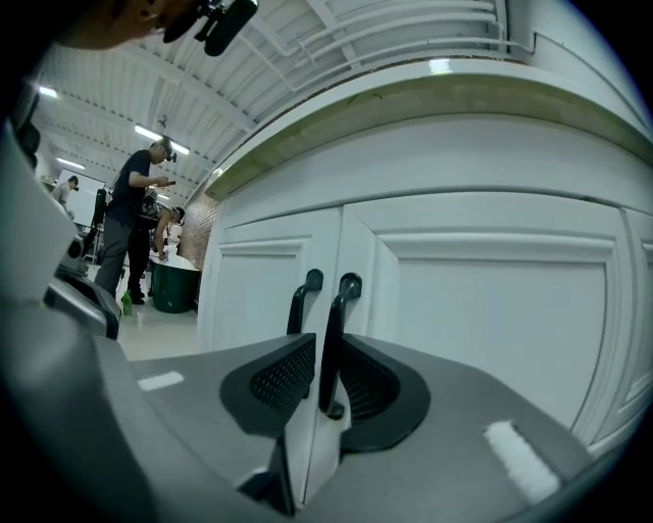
Q: Find the depth of the surface at column 251, row 301. A rough figure will do.
A: 0.17 meters, roughly.
Q: what is distance of the surface at column 249, row 136 to the camera
A rough figure will do.
A: About 1.71 meters from the camera.
Q: Please tell me the depth of the surface at column 325, row 119 as seen from the camera. A rough figure will do.
A: Estimated at 0.13 meters.
Q: Please tell me the depth of the surface at column 242, row 340 as seen from the camera. A rough figure will do.
A: Looks like 0.17 meters.
